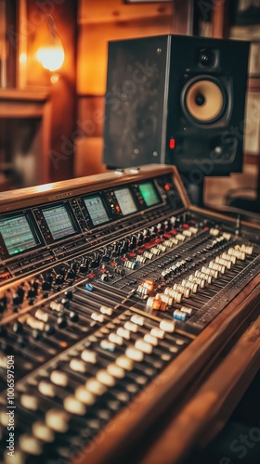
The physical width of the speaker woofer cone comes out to 13 centimetres.
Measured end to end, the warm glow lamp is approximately 20 centimetres.
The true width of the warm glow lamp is 9 centimetres.
